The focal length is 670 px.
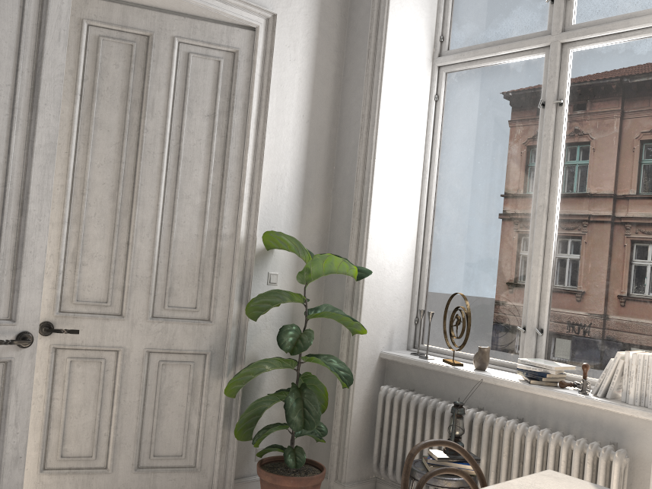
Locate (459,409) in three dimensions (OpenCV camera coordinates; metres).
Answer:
(0.66, 0.81, 3.32)

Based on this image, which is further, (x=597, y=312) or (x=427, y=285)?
(x=427, y=285)

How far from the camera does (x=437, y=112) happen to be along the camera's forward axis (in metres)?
4.48

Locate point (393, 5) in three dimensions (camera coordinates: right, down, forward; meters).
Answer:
(0.42, -1.50, 4.23)

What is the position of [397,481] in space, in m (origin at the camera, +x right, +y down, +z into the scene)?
(0.42, 1.39, 3.97)

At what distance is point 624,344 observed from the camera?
3459 millimetres

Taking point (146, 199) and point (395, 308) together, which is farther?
point (395, 308)

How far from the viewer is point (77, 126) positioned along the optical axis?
369 centimetres

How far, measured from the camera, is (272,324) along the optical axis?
4165 millimetres

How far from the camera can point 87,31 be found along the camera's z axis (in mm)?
3706

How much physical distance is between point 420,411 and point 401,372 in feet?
1.33

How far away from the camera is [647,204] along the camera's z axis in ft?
11.3

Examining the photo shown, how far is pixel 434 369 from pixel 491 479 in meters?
0.71

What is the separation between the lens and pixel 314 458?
14.3 ft

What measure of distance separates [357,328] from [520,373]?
95cm

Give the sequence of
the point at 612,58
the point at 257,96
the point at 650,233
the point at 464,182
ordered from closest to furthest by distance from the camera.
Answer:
the point at 650,233 < the point at 612,58 < the point at 257,96 < the point at 464,182

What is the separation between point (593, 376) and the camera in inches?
140

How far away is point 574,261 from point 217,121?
2.17m

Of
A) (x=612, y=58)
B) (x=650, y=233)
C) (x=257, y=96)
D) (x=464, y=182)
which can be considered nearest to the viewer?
(x=650, y=233)

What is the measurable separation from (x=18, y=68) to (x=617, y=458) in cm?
327

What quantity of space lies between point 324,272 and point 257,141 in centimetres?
90

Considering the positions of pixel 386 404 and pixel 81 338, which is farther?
pixel 386 404

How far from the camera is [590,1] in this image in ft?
12.3
